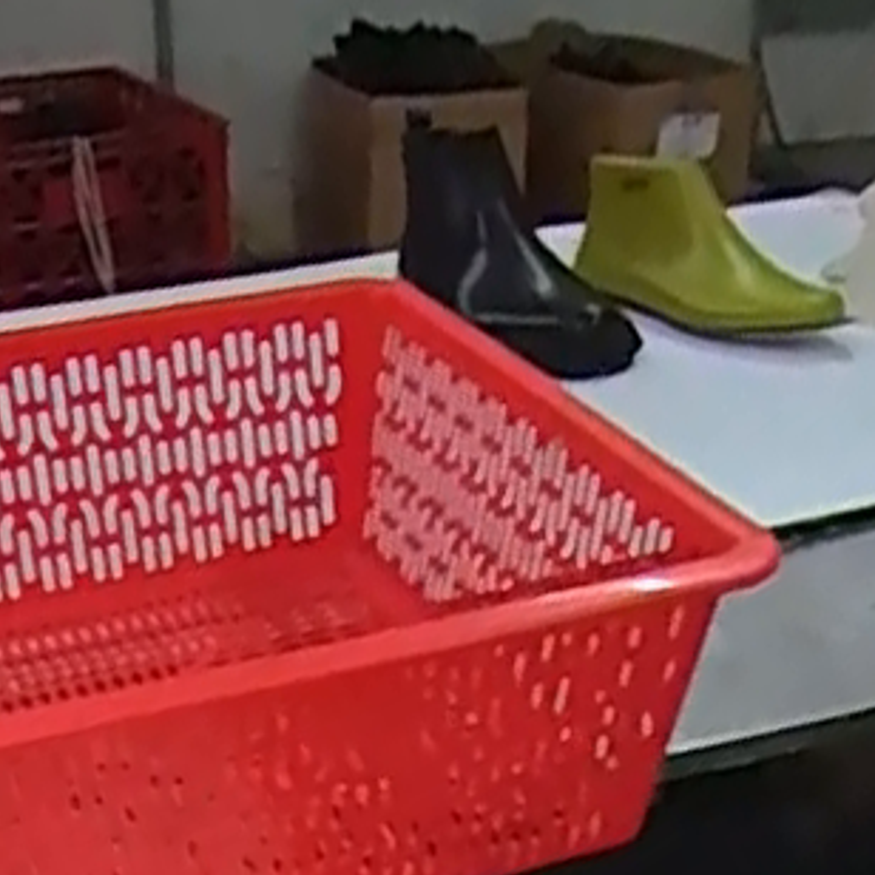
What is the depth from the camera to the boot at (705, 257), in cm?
129.5
